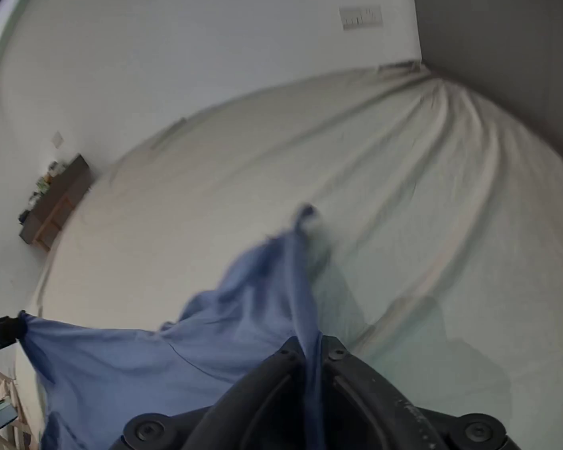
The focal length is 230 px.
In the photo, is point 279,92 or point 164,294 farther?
point 279,92

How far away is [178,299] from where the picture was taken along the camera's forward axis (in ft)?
0.922

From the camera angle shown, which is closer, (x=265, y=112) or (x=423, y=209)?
(x=423, y=209)

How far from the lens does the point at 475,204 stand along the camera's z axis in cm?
21.5

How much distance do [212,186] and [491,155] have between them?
528 millimetres

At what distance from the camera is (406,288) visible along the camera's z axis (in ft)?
0.617

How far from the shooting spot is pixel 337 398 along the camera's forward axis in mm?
64

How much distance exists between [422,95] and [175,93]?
1.152 m

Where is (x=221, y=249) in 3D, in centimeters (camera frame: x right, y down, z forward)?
(-8.5, 3.4, 31.4)

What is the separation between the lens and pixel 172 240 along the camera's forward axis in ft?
1.231

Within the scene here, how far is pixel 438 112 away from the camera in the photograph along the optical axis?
0.399 meters

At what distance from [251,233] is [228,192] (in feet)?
0.440

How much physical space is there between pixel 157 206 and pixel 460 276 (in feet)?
1.900

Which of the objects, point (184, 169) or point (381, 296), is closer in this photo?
point (381, 296)

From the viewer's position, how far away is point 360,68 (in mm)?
852

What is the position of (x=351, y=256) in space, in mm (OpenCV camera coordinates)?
(75, 34, 235)

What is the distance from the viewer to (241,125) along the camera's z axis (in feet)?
2.206

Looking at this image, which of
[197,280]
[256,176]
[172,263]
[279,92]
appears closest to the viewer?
[197,280]

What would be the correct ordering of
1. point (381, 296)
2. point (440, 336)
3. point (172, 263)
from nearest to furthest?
point (440, 336) < point (381, 296) < point (172, 263)

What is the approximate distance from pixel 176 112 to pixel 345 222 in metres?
1.246

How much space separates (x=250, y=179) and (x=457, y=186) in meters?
0.342

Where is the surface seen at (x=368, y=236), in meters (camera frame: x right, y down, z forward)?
(0.098, 0.013, 0.244)

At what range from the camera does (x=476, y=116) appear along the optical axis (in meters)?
0.351
